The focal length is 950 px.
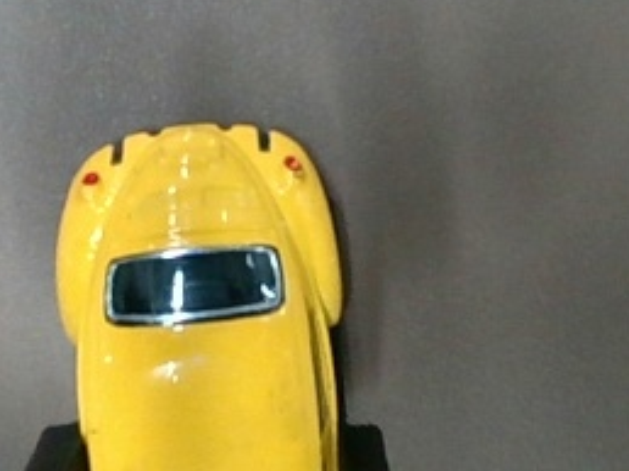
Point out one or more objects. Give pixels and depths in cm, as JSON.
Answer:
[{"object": "car", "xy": [203, 369], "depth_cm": 14.1}]

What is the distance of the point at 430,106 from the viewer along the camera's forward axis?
0.17m

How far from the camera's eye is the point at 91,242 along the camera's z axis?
0.486 feet

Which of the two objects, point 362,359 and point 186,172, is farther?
point 362,359

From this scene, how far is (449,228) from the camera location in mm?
173

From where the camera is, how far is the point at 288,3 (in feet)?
0.53

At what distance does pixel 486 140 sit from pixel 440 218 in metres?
0.02

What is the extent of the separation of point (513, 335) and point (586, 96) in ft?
0.15

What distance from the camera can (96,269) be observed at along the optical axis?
5.70 inches

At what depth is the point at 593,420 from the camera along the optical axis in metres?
0.18

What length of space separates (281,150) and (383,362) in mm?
48

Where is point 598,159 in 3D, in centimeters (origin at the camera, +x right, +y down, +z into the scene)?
(5.1, -1.4, 17.1)

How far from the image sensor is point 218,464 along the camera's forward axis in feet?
0.46

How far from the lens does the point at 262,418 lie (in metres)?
0.14

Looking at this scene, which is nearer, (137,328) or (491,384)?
(137,328)

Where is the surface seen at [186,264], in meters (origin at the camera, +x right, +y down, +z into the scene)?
(-0.019, 0.004, 0.142)

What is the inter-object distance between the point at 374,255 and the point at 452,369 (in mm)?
26
